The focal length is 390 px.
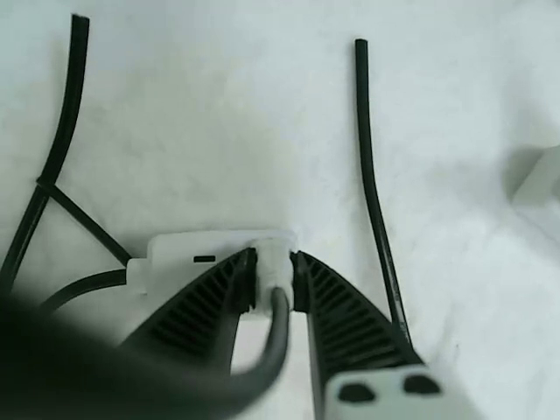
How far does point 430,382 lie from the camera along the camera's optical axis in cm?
7.7

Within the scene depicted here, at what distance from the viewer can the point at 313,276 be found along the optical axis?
118 millimetres

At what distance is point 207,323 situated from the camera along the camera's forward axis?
0.319 ft

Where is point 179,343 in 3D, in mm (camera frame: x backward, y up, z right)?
(-90, -30, -25)

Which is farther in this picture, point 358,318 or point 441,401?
point 358,318

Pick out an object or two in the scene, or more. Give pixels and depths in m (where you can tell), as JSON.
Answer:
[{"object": "small white plug", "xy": [274, 267], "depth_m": 0.127}, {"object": "white socket block", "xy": [189, 257]}]

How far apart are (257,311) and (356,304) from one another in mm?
36

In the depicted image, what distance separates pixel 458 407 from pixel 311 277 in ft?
0.175

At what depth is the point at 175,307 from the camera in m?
0.099

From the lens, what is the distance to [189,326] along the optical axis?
96 mm

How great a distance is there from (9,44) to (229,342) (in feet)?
0.415

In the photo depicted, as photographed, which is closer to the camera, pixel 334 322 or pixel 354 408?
pixel 354 408

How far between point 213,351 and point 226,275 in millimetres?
28

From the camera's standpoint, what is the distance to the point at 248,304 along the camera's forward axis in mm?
124

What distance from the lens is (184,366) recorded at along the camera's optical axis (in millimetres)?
84

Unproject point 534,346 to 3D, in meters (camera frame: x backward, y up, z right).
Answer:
(-0.148, -0.051, 0.092)

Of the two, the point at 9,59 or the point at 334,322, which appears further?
the point at 9,59

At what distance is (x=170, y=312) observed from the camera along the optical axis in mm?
99
